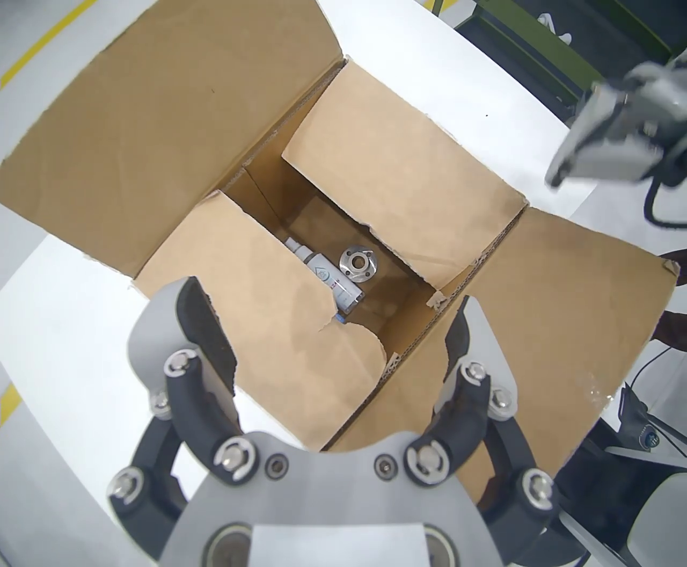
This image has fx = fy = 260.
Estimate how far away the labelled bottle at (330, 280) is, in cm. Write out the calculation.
Physical span: about 13.2 cm
Edge pixels: (286, 239), (356, 305)
Span in pixels = sqrt((356 - 286)^2 + (305 - 239)^2) = 96 px
Distance = focal length * physical span / span in pixels = 260 * 13.2 / 96 = 35.8 cm
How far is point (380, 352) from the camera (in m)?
0.219
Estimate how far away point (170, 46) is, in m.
0.181
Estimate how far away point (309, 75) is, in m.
0.238
